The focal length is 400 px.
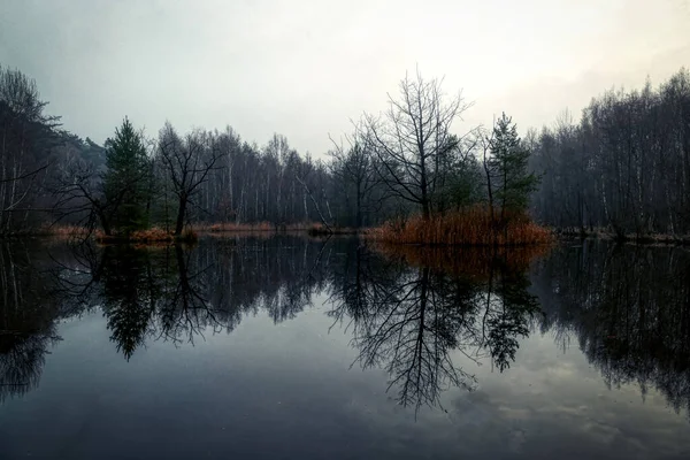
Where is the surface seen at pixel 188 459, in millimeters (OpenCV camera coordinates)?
(-833, 1218, 2105)

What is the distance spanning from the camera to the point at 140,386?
10.3 feet

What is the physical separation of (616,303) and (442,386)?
499 centimetres

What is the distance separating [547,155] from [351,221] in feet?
97.4

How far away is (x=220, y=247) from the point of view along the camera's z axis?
60.8ft

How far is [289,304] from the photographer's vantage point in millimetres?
6617

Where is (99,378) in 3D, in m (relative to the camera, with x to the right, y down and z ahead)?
(-2.05, 1.24, 3.31)

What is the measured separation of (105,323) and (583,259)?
14653 mm

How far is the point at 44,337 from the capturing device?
4535 mm

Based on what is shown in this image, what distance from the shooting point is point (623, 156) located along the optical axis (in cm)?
3206

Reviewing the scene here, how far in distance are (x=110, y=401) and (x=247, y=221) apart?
1882 inches

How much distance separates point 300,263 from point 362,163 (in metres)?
27.2

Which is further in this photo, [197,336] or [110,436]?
[197,336]

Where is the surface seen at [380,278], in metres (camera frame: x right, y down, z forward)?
(0.78, 1.08, 8.79)

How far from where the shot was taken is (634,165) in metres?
32.5

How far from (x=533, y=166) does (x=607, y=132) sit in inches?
1076

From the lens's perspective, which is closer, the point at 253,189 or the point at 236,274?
the point at 236,274

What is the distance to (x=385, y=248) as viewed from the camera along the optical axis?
57.0 ft

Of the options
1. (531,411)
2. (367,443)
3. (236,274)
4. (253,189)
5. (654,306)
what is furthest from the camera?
(253,189)

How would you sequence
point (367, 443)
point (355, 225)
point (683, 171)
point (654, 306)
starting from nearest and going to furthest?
1. point (367, 443)
2. point (654, 306)
3. point (683, 171)
4. point (355, 225)

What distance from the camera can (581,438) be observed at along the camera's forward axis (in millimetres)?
2402

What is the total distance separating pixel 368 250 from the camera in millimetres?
17078

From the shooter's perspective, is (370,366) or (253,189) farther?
(253,189)
